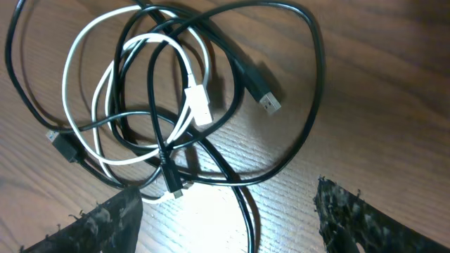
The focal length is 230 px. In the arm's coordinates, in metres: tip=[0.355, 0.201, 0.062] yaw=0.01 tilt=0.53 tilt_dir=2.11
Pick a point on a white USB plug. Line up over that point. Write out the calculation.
White USB plug: at (197, 99)
Going straight down, the gripper lands at: (250, 177)
Gap right in the image ≈ -0.034 m
Gap up in the image ≈ 0.053 m
Image right, in the arm's axes = (cos(yaw), sin(yaw)) = (cos(0.01), sin(0.01)) = (1.000, 0.010)
Image up, in the arm's axes = (-sin(yaw), cos(yaw)) = (-0.010, 1.000)
Move = gap right · image right + gap up · image up = -0.034 · (1.000, 0.010) + 0.053 · (-0.010, 1.000) = (-0.035, 0.053) m
Goal = tip + move = (0.355, 0.201) + (-0.035, 0.053) = (0.320, 0.254) m
Distance to move = √((-0.035)² + 0.053²) = 0.064 m
Lined up to begin with (within 0.02 m)? 0.064 ≥ 0.02, so no
